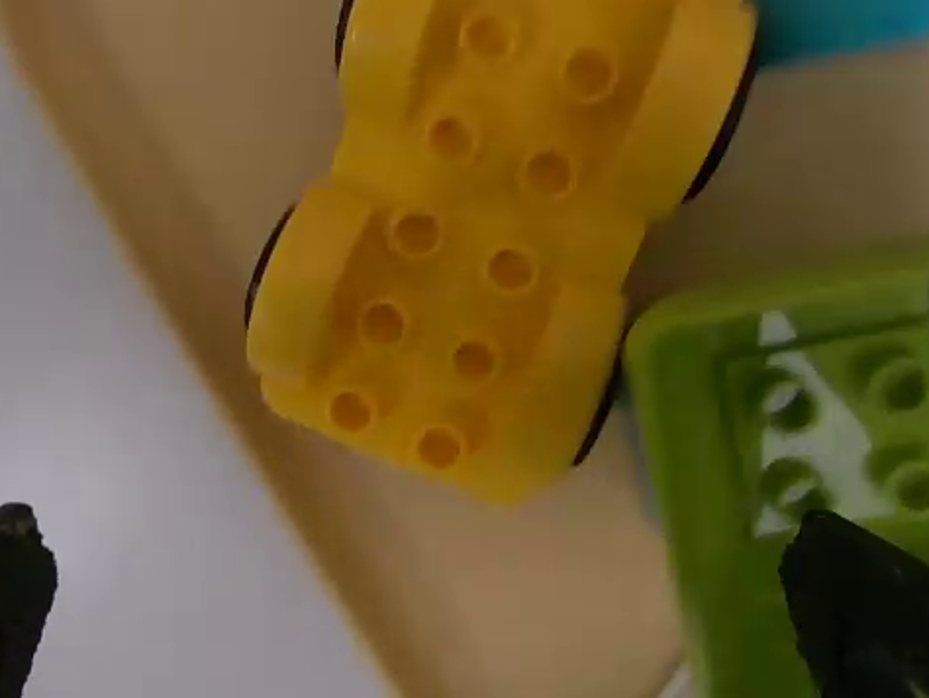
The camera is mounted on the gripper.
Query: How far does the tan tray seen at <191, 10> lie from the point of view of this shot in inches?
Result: 5.8 in
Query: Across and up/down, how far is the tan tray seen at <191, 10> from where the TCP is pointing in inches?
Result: 1.7 in left, then 2.1 in up
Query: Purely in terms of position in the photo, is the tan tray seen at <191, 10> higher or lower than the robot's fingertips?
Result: higher
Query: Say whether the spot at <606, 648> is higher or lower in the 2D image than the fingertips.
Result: lower
